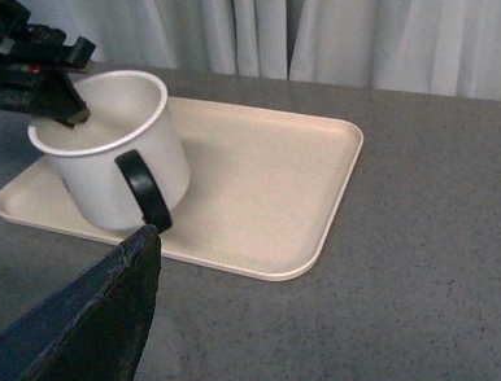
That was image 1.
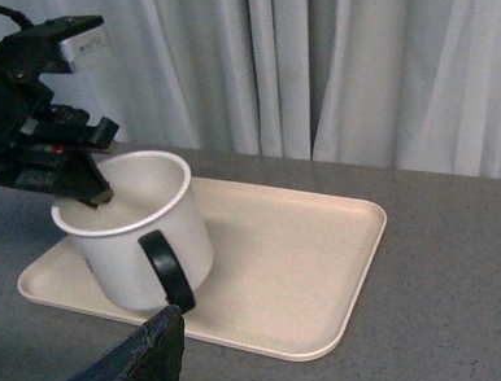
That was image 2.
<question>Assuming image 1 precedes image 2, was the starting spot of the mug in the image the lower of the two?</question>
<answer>no</answer>
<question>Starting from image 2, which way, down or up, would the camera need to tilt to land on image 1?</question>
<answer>down</answer>
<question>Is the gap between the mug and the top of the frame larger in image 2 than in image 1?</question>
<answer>yes</answer>
